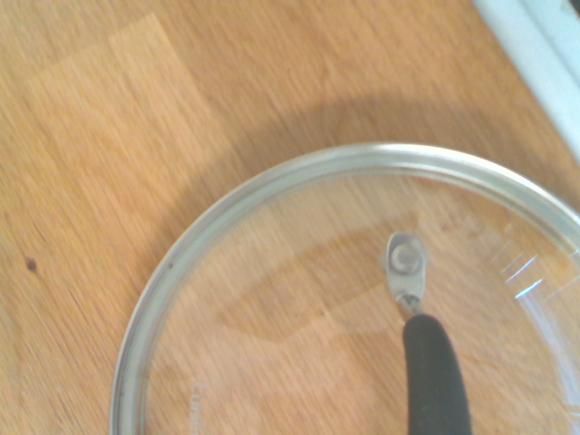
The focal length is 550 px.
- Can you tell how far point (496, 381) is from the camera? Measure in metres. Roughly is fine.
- 0.17 metres
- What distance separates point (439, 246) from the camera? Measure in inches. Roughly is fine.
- 7 inches
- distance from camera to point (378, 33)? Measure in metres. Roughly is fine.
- 0.18 metres
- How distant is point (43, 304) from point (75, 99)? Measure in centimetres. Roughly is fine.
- 6 centimetres
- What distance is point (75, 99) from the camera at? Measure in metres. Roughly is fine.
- 0.17 metres
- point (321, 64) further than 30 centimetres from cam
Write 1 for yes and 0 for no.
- 0
